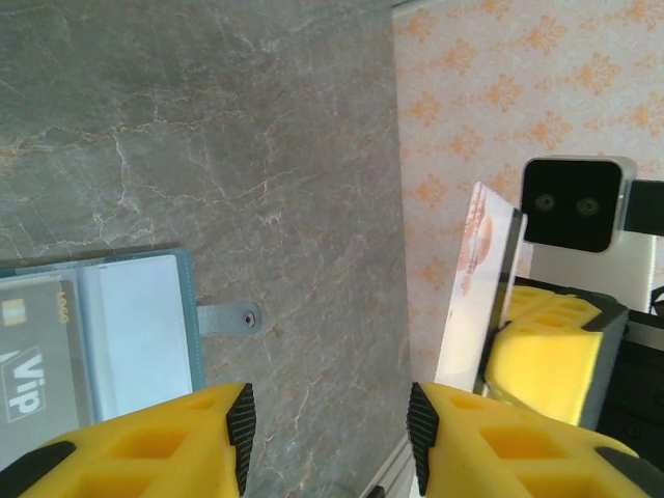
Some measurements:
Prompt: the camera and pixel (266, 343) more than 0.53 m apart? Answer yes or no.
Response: no

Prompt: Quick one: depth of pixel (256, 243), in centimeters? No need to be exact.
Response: About 34 cm.

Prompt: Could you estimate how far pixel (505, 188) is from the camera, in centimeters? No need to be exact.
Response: The depth is 64 cm.

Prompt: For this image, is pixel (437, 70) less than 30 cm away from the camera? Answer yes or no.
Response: no

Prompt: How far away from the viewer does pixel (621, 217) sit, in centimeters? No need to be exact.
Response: Approximately 18 cm.

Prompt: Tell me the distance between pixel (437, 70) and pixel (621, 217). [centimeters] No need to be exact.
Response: Straight line: 59 cm.

